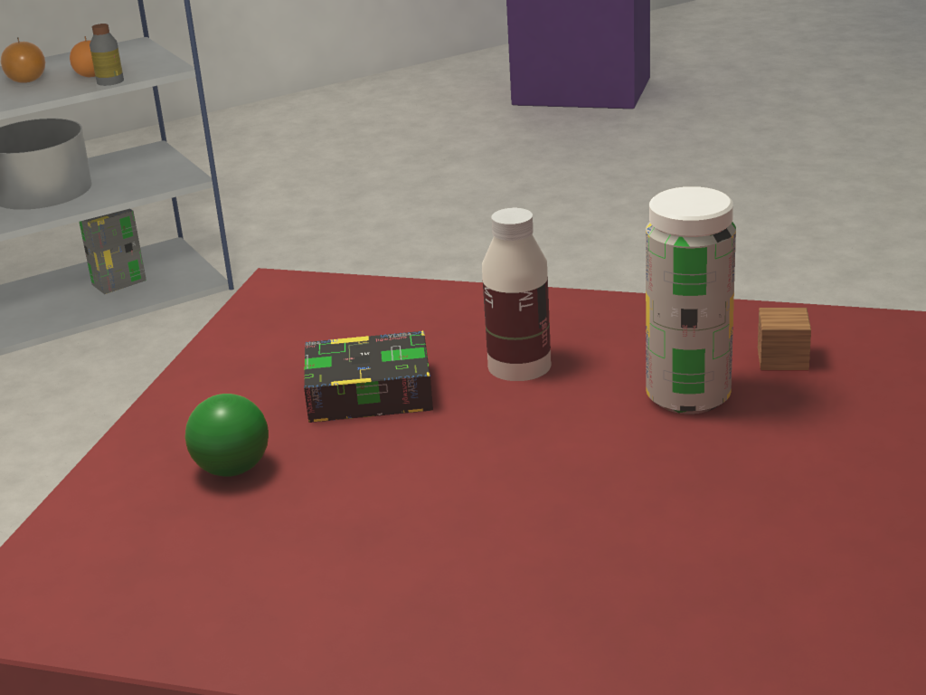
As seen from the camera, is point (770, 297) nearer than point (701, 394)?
No

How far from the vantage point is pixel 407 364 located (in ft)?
3.429

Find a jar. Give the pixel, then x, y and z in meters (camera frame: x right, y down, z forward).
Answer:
(689, 299), at (0.154, -0.033, 0.967)

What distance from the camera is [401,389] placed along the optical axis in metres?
1.032

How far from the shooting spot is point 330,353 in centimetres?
106.8

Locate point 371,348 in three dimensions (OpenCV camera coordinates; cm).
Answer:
(-6.9, 0.1, 107.0)

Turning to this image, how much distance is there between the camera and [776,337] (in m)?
1.050

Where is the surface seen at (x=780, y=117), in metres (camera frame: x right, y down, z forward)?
(0.810, -0.587, 3.619)

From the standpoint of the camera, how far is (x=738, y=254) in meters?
2.913

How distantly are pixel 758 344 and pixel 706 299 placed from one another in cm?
13.7

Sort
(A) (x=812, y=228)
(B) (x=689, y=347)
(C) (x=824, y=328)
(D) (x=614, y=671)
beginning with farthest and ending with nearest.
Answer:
(A) (x=812, y=228), (C) (x=824, y=328), (B) (x=689, y=347), (D) (x=614, y=671)

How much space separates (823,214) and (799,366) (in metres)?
2.094

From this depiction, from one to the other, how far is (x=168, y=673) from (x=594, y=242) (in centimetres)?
229.0

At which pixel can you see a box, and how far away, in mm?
(367,376), 1032 mm

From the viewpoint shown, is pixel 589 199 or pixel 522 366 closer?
pixel 522 366

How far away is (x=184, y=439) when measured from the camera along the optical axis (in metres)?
1.030

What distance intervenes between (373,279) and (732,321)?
0.372 meters

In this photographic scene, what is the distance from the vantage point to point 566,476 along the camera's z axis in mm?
956

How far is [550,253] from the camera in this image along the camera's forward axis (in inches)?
117.12
